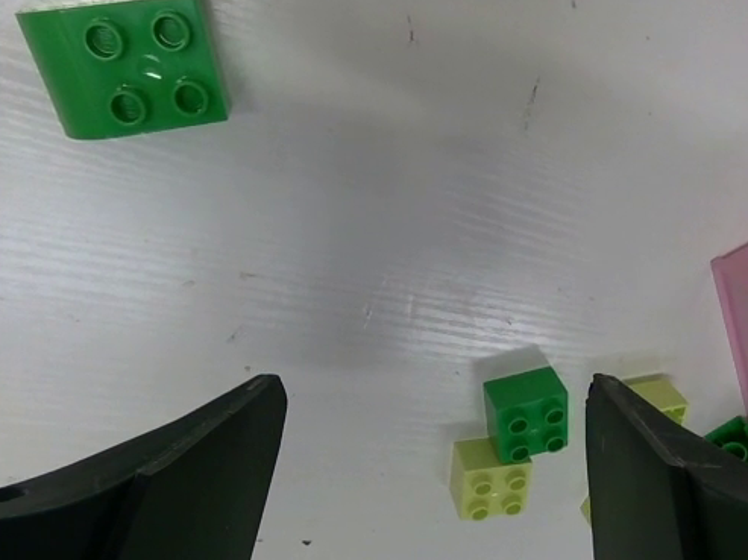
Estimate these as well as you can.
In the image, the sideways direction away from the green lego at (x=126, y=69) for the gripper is right.
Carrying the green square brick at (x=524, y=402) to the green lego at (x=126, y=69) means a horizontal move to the left in the frame.
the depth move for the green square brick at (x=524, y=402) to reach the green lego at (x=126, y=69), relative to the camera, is closer
